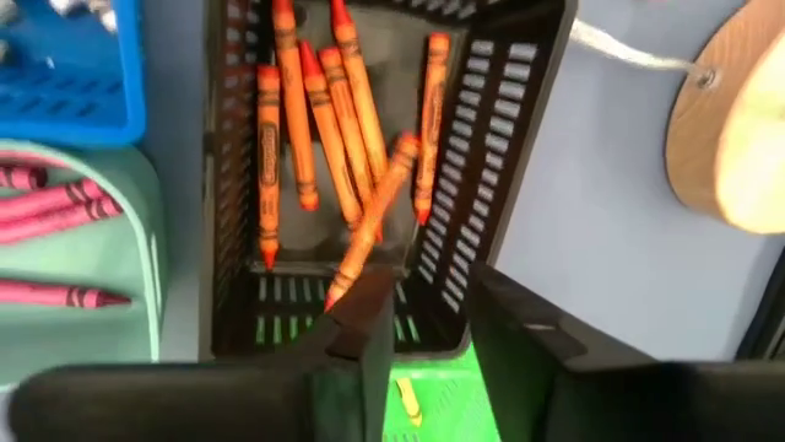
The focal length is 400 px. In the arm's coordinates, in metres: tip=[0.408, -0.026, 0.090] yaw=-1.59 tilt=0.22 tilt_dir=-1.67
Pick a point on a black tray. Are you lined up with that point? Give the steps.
Black tray: pixel (491, 135)
Spot straight below the gripper: (376, 195)
Offset right in the picture ~ 0.043 m
Offset up in the picture ~ 0.030 m
Picture right, in the arm's axes = (cos(yaw), sin(yaw)) = (cos(-1.59), sin(-1.59)) = (-0.019, -1.000)
Picture up, in the arm's axes = (-sin(yaw), cos(yaw)) = (1.000, -0.019)
Move = offset right * picture right + offset up * picture up = 0.043 * (-0.019, -1.000) + 0.030 * (1.000, -0.019) = (0.029, -0.044) m
Goal = tip + move = (0.408, -0.026) + (0.029, -0.044) = (0.437, -0.070) m
Length of the move = sqrt(0.029**2 + (-0.044)**2) = 0.053 m
Lined up (within 0.02 m)? 0.053 >= 0.02, so no
